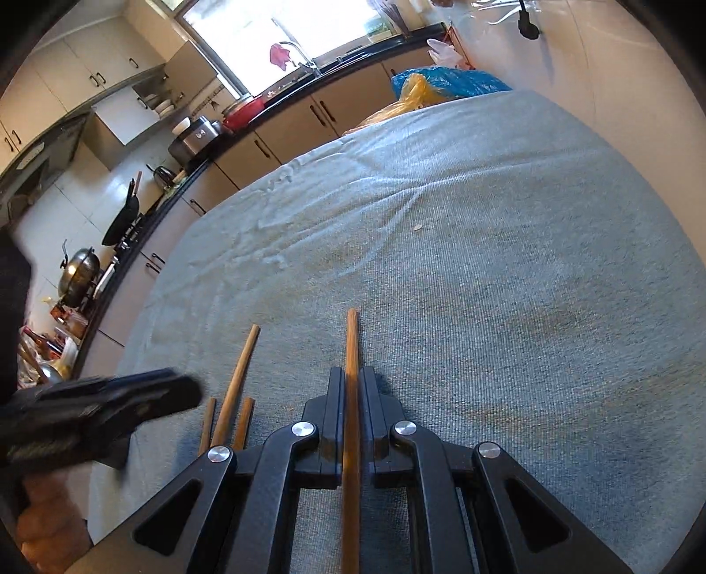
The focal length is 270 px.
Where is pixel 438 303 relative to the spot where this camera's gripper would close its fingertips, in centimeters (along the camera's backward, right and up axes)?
(-0.2, 4.4, 3.7)

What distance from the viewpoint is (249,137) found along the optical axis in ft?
3.899

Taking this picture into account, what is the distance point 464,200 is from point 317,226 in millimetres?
125

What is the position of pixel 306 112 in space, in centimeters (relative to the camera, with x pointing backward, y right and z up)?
(-105.9, -20.4, 93.2)

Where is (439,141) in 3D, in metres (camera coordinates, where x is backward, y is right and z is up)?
(-0.218, 0.089, 0.158)

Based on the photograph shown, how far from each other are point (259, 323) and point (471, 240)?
15.5 centimetres

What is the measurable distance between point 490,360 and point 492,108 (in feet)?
0.960

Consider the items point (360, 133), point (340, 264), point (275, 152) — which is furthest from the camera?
point (275, 152)

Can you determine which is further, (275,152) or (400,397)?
(275,152)

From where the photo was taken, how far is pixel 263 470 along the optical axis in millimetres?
60

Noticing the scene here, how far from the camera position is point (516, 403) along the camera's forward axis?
0.286ft

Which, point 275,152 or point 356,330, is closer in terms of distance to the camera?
point 356,330

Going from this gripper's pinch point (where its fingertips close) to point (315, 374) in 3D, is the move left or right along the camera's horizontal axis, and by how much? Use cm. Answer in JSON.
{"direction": "left", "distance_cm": 1.9}

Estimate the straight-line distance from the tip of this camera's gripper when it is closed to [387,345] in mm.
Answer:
25

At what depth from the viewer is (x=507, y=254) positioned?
0.124 metres

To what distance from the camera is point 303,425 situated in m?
0.079

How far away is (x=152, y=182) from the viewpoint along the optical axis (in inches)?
55.46

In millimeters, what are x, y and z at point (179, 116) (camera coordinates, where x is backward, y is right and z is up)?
(-1446, -1346, 1505)

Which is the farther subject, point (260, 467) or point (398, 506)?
point (398, 506)

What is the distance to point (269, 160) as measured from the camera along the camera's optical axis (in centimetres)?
131.2

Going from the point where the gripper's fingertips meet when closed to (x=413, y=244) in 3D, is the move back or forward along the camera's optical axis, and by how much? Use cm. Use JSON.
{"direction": "forward", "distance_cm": 3.2}

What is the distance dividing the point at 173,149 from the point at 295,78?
3.038 ft

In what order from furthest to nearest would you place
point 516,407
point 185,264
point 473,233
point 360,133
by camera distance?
1. point 185,264
2. point 360,133
3. point 473,233
4. point 516,407

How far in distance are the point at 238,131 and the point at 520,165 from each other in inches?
61.82

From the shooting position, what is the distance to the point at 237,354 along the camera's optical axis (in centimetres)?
18.7

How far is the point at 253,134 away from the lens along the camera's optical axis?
1172mm

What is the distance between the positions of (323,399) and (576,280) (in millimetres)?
128
